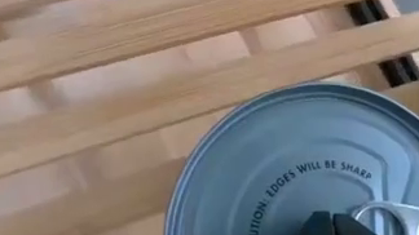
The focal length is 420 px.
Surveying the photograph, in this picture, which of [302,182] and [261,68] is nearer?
[302,182]

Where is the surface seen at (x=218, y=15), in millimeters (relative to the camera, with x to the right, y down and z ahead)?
(4, -35, 152)

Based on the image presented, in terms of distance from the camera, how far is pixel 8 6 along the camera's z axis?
0.15 metres

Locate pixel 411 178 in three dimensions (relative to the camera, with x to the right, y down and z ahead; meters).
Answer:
(0.056, 0.017, 0.107)

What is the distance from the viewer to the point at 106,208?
0.13m

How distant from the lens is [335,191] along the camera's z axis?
106 mm

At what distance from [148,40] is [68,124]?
0.04 metres

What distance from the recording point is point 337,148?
0.11 meters

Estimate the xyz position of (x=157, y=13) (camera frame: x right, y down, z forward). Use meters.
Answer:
(-0.016, -0.034, 0.151)

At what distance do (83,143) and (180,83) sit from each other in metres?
0.04

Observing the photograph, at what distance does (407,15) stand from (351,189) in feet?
0.28

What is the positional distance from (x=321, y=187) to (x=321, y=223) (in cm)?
1.7

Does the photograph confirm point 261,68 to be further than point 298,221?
Yes

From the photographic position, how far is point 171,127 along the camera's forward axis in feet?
0.48

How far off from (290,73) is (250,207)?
57 millimetres

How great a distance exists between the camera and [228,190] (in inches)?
4.27

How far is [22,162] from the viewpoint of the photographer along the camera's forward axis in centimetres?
13.5

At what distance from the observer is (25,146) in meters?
0.14

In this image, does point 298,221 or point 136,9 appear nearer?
point 298,221

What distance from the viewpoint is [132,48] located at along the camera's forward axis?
148 millimetres

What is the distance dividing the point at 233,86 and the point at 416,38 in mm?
73
